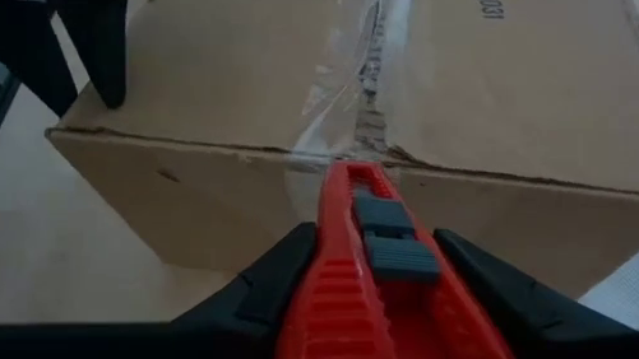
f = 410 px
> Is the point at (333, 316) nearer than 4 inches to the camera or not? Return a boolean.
True
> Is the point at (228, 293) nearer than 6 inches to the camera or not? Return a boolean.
True
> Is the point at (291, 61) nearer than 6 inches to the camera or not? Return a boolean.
False
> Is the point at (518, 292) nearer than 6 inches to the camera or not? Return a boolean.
True
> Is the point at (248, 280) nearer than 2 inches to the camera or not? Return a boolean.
False
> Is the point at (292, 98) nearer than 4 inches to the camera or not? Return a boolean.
False
